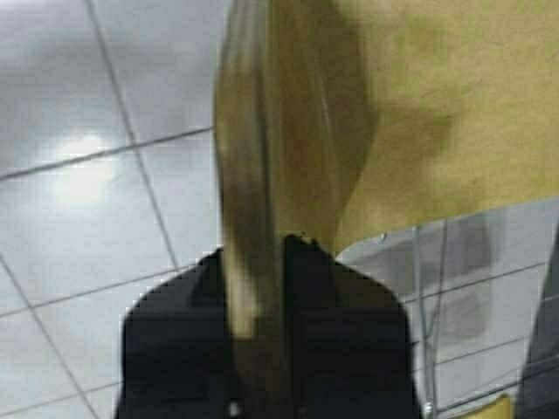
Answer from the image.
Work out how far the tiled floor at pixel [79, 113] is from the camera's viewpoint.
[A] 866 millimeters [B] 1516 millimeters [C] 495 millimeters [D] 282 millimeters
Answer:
[A] 866 millimeters
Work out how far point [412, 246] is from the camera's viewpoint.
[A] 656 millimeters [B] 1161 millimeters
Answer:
[B] 1161 millimeters
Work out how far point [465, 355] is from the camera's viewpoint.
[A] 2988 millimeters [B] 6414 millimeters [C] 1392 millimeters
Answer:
[C] 1392 millimeters
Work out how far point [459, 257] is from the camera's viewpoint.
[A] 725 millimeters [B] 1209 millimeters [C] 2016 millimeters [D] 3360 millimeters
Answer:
[B] 1209 millimeters
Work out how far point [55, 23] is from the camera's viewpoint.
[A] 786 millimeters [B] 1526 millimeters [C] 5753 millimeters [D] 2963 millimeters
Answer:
[A] 786 millimeters
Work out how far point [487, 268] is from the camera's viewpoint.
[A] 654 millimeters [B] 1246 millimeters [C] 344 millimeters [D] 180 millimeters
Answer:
[B] 1246 millimeters
